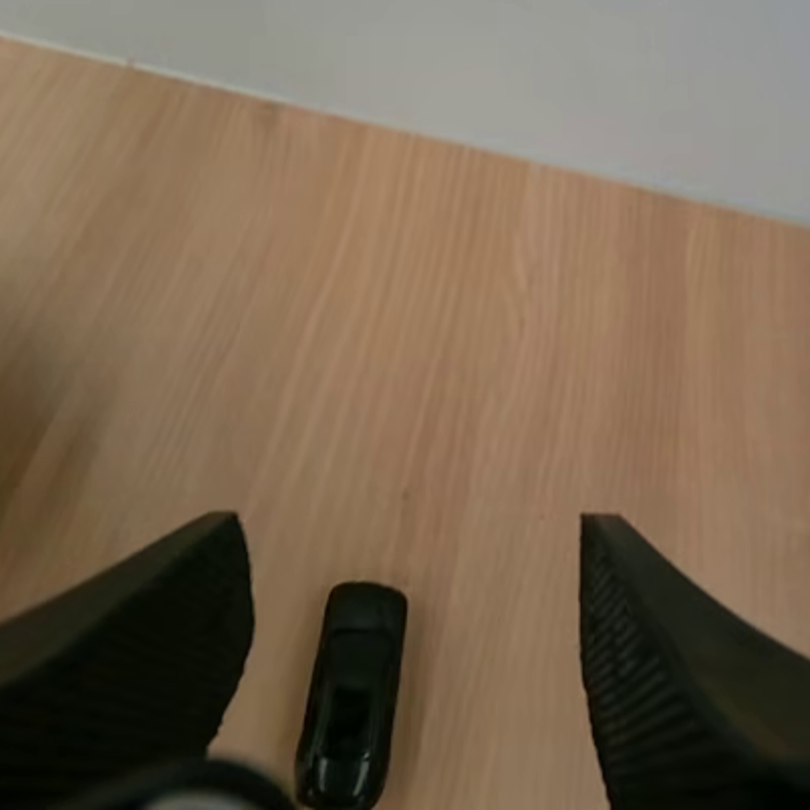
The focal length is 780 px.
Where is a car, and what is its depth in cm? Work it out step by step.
Pixel: (343, 750)
Edge pixels: (308, 691), (396, 702)
Size in pixels = √((396 − 308)² + (702 − 691)²) = 89 px
Real size ≈ 2.7 cm
Distance from the camera = focal length × real size ÷ size in pixels = 780 × 2.7 ÷ 89 = 23.7 cm
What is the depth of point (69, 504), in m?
0.271
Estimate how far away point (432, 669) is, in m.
0.264
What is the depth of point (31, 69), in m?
0.369
